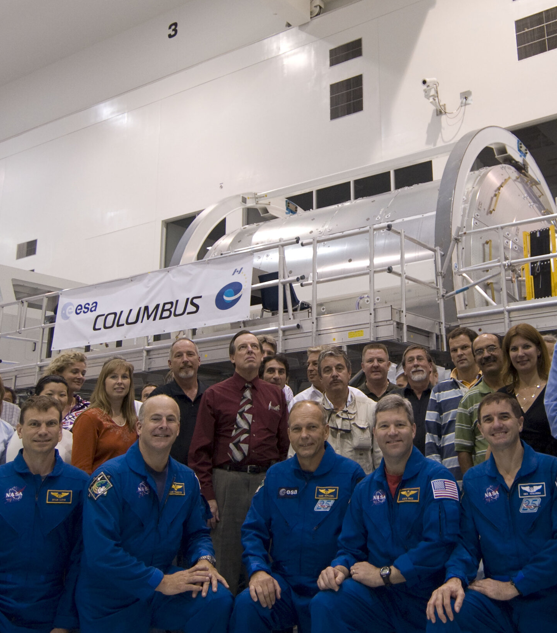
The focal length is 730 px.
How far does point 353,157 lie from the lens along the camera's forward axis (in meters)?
14.6

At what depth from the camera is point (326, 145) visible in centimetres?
1502

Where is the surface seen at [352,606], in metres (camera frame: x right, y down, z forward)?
(0.38, 1.49, 3.82)

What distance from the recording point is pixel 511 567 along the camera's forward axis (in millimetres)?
3735

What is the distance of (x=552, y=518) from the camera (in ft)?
12.2

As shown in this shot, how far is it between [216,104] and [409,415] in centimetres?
1430

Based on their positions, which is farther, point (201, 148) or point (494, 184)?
point (201, 148)

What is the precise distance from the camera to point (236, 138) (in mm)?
16535

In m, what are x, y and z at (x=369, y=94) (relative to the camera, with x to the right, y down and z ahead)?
(1.86, -4.55, 14.63)

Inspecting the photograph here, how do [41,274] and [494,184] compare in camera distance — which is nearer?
[494,184]

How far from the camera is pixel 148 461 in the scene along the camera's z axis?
13.7ft

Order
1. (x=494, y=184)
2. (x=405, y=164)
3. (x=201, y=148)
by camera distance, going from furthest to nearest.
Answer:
(x=201, y=148) → (x=405, y=164) → (x=494, y=184)

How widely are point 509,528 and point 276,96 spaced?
1381 cm

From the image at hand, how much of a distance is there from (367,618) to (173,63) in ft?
55.2

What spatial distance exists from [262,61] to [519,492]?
14570 mm

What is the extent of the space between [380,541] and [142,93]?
1677cm

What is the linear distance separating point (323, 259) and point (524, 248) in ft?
8.86

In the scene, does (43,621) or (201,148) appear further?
(201,148)

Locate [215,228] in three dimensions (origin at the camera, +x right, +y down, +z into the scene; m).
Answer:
(-1.37, -1.92, 15.81)

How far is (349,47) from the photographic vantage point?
598 inches

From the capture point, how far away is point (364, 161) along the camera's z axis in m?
14.4

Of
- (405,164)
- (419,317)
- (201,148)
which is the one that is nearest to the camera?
(419,317)

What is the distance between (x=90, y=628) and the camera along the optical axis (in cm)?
387
